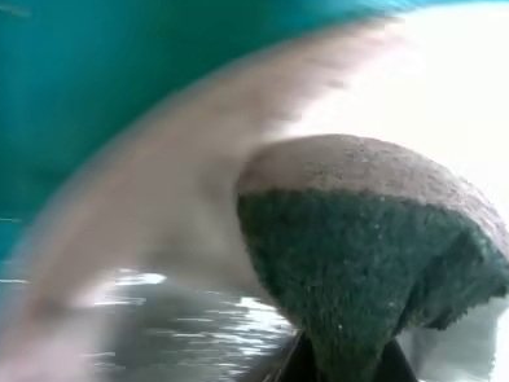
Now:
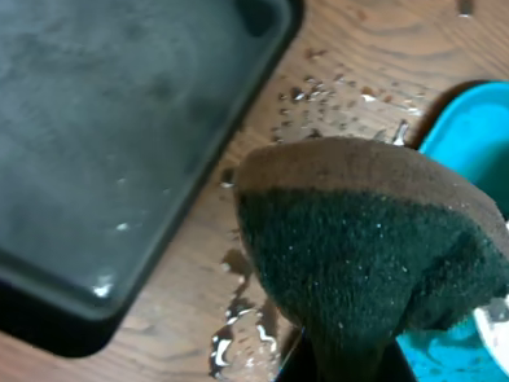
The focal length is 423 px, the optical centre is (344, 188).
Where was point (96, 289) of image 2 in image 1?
out of view
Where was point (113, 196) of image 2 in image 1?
out of view
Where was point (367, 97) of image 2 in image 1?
out of view
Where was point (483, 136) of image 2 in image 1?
out of view
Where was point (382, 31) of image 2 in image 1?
out of view
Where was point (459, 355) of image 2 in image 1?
out of view
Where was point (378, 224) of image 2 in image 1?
moved
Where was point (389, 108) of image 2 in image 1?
out of view
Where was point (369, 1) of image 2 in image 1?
out of view
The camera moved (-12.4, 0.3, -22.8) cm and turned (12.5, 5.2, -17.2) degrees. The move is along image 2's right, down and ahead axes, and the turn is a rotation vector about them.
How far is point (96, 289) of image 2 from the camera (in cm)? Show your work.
Match in image 1: out of view, so can't triangulate
Estimated depth ≈ 28.6 cm
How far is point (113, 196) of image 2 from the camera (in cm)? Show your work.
Match in image 1: out of view, so can't triangulate
Estimated depth ≈ 27.4 cm
